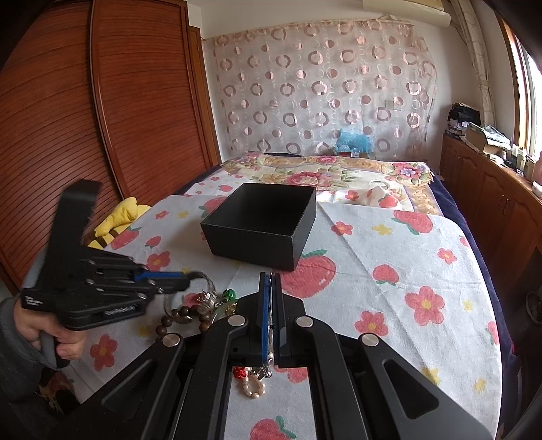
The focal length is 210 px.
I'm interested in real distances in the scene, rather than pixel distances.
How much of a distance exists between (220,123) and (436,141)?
2.350 meters

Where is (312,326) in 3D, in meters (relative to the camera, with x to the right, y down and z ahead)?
(0.017, 0.039, 0.075)

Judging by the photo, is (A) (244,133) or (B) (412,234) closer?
(B) (412,234)

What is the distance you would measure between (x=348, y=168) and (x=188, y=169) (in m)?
1.013

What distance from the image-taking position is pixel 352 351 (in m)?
0.066

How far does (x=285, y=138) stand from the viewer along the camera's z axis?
6.734ft

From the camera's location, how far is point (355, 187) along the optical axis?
1.014m

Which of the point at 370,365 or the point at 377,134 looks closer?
the point at 370,365

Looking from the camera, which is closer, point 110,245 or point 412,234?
point 412,234

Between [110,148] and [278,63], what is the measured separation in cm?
173.6

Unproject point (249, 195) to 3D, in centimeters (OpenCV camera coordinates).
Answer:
(-3.6, -5.6, 35.8)

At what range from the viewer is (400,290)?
7.96 inches

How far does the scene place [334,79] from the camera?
1.526 metres

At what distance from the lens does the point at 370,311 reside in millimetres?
191

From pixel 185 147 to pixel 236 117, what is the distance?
1.147m

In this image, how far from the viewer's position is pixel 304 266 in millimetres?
260

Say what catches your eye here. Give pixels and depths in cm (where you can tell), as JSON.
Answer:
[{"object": "yellow plush toy", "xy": [119, 217], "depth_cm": 57.9}, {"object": "wooden wardrobe", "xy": [102, 118]}]

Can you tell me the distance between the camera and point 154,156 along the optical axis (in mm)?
957
